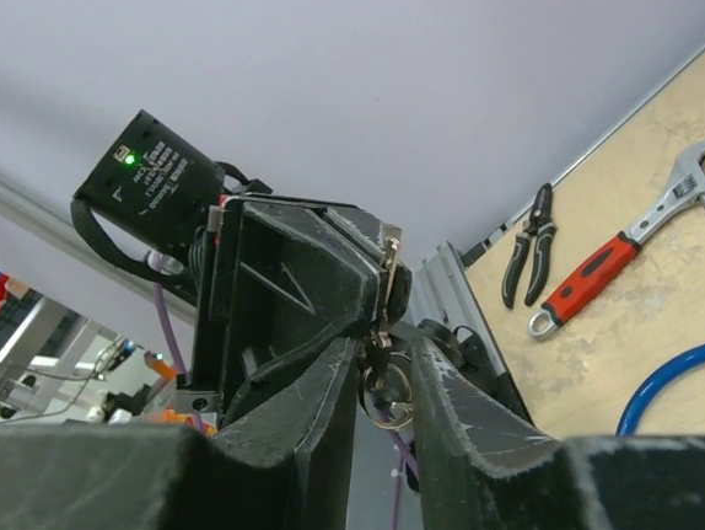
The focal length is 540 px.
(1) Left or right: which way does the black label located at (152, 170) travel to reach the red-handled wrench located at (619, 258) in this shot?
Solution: right
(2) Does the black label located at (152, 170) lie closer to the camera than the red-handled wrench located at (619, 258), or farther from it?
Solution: closer
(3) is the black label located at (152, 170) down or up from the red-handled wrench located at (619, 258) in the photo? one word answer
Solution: up
